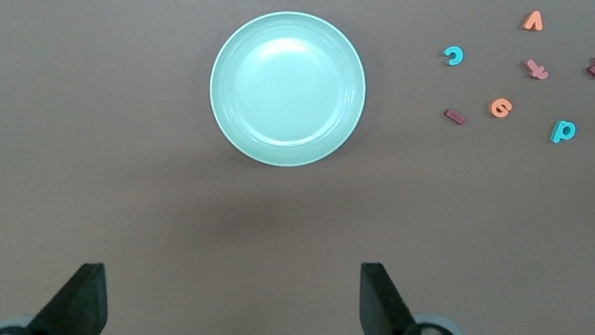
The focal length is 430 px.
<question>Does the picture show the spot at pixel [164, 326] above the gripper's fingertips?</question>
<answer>no</answer>
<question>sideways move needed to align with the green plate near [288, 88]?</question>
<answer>right: 1.8 in</answer>
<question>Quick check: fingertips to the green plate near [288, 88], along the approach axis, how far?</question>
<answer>16.1 in</answer>
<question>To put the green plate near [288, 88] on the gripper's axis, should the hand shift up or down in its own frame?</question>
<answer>up</answer>
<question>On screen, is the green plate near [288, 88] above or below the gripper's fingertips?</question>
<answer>above</answer>
